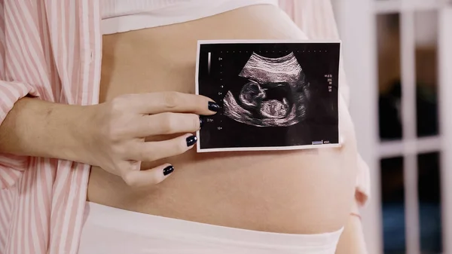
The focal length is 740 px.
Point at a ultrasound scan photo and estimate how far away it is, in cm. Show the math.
Position in the image: (268, 95)
Edge pixels: (197, 93), (337, 95)
Size in pixels = sqrt((337 - 197)^2 + (95 - 93)^2) = 140 px
Real size ≈ 13.3 cm
Distance from the camera = focal length * real size / size in pixels = 740 * 13.3 / 140 = 70.3 cm
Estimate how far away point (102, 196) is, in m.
0.72
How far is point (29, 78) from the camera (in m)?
0.72
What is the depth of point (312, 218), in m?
0.74
